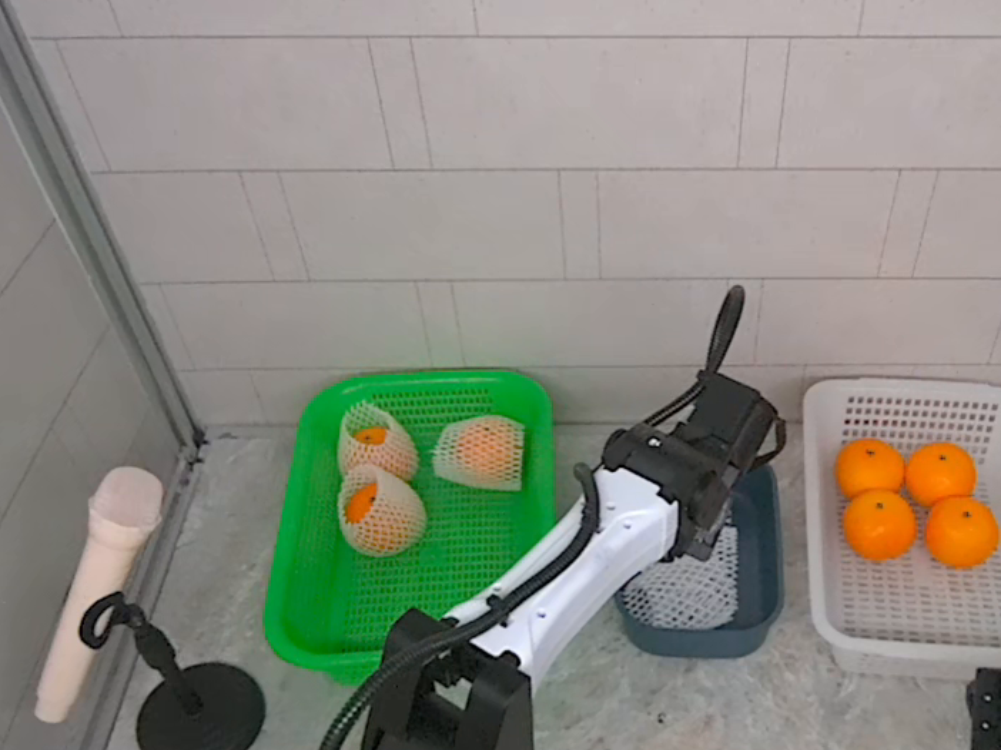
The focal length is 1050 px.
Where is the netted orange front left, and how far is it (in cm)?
(879, 525), 107.8 cm
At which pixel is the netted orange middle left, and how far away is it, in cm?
(381, 512), 104.5 cm
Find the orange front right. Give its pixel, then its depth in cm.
(857, 465), 113.2 cm
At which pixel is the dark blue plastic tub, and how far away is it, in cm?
(756, 615), 104.1 cm
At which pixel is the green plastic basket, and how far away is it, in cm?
(332, 602), 105.7 cm
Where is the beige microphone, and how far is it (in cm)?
(123, 505), 76.3 cm
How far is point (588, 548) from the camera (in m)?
0.670
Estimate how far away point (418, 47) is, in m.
0.924
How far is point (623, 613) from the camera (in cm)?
103.1
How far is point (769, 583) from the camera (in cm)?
104.5
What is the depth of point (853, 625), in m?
1.053
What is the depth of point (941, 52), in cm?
93.1
